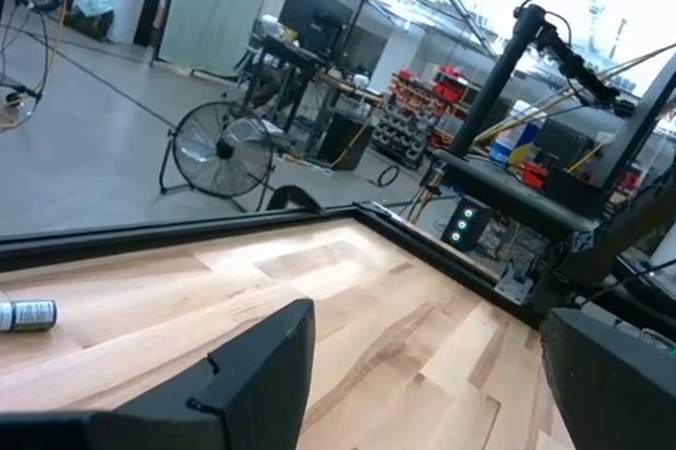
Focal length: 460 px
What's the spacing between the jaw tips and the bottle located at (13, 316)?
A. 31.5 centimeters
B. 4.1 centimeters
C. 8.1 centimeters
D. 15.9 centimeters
A.
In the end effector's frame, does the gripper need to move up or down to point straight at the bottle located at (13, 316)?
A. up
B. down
B.
